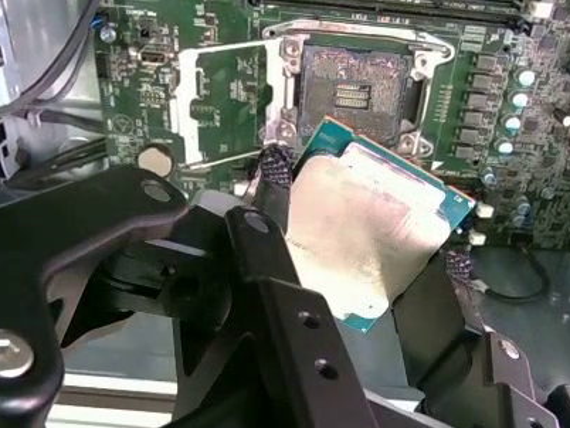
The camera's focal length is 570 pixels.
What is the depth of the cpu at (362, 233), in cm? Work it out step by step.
Physical size ≈ 4.0 cm
Edges: (290, 190), (421, 269)
Size in the image = √((421 − 290)² + (269 − 190)²) = 153 px
Depth = focal length × physical size / size in the image = 570 × 4.0 / 153 = 14.9 cm
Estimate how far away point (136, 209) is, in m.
0.097
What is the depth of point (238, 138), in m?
0.332
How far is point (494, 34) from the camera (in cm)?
29.4
